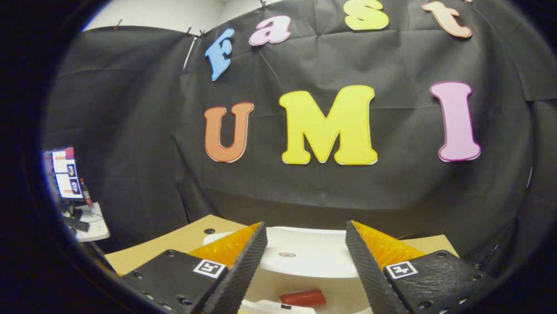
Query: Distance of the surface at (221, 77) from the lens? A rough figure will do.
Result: 830 mm
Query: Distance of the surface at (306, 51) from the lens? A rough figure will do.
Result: 593 mm
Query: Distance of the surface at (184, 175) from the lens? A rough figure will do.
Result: 1005 mm
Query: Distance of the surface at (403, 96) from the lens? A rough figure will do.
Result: 444 mm
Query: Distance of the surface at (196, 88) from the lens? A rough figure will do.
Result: 929 mm
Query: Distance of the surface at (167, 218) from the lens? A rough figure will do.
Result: 917 mm
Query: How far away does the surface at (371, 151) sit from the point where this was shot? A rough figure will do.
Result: 525 mm
